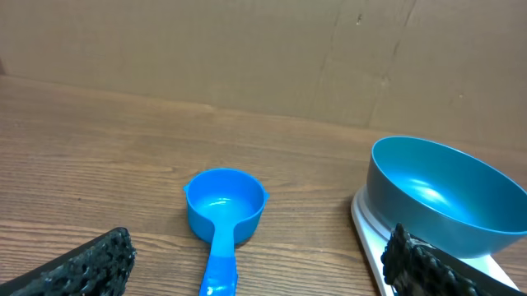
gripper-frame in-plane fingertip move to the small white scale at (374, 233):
128 millimeters to the right, then 153 millimeters down
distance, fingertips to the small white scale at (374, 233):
259 millimeters
